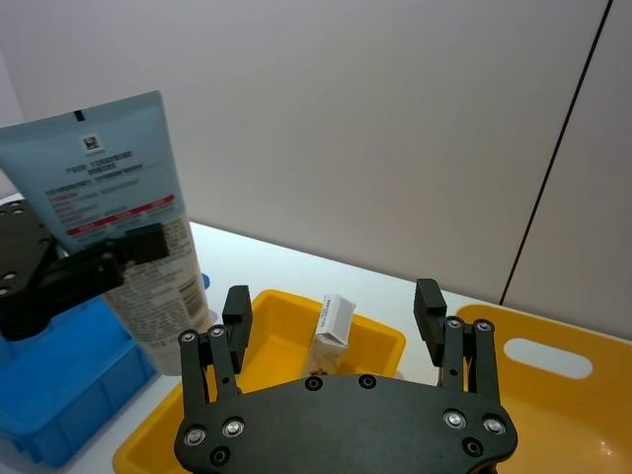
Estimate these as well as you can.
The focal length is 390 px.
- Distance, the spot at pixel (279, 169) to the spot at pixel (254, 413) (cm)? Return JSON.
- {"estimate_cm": 52.5}
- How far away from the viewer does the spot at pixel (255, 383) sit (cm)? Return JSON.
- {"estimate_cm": 43.8}
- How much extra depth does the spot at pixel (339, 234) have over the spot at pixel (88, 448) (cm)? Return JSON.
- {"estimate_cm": 26.0}
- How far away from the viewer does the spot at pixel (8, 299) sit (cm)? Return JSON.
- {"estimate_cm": 14.9}
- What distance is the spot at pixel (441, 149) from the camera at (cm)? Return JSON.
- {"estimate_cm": 50.5}
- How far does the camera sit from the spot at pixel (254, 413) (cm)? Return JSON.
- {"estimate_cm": 11.0}
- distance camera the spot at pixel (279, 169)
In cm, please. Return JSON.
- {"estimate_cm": 61.0}
